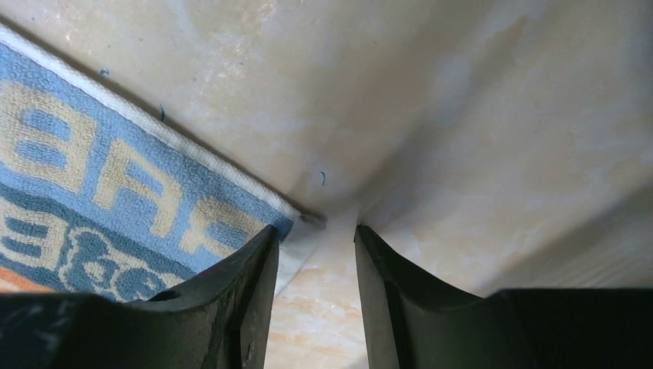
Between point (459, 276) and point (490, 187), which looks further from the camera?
point (459, 276)

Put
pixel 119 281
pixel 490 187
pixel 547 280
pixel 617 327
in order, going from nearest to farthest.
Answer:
pixel 617 327 < pixel 490 187 < pixel 547 280 < pixel 119 281

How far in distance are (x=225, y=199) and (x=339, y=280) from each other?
6.8 centimetres

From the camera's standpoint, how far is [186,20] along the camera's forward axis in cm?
10.7

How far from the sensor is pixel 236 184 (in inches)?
5.44

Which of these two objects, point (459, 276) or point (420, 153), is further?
point (459, 276)

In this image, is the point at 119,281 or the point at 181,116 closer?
the point at 181,116

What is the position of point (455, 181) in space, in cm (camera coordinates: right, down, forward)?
(5.0, -0.2, 13.0)

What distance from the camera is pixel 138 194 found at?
0.476 ft

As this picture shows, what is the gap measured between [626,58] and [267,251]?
132mm

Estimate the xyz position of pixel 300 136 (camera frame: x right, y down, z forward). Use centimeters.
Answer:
(-1.0, -1.9, 12.6)

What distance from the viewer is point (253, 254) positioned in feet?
0.345

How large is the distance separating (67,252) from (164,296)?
5.31 inches

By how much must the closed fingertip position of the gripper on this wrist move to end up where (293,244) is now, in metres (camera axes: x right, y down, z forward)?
(-0.012, 0.006, 0.005)

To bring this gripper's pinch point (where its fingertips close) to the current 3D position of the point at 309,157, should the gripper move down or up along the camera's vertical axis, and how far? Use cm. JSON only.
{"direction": "up", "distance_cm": 3.2}

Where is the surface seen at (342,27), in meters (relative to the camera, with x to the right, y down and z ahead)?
(0.005, -0.051, 0.105)

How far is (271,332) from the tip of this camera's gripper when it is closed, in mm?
79

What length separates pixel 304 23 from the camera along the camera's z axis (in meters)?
0.105

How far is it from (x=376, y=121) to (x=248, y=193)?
2.39 inches

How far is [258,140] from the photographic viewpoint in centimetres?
12.8

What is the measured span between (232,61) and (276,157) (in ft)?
0.126

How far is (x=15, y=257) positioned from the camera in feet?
0.564

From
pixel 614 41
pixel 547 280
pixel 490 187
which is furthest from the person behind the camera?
pixel 547 280

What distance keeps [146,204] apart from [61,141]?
41 mm

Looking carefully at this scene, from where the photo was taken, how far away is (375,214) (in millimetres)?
141

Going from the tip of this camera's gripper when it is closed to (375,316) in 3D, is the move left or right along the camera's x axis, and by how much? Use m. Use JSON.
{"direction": "right", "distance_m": 0.017}

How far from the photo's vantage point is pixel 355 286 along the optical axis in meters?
0.165
